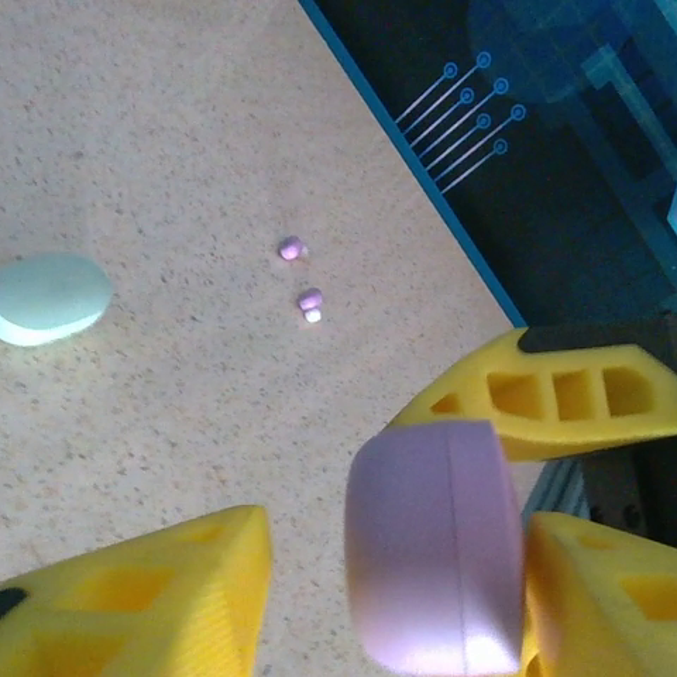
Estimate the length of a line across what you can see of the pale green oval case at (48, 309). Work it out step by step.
Actual span ≈ 4.4 cm
Opposite edges: (35, 257), (56, 340)
Span in the image = sqrt((56 - 35)^2 + (340 - 257)^2) = 86 px
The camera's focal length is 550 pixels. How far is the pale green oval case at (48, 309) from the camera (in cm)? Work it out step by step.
Depth = focal length * actual span / span in the image = 550 * 4.4 / 86 = 28.1 cm
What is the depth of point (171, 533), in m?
0.08
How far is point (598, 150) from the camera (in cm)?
60.7
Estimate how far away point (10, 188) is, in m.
0.31
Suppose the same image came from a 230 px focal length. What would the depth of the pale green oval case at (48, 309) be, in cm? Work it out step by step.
Depth = focal length * actual span / span in the image = 230 * 4.4 / 86 = 11.8 cm
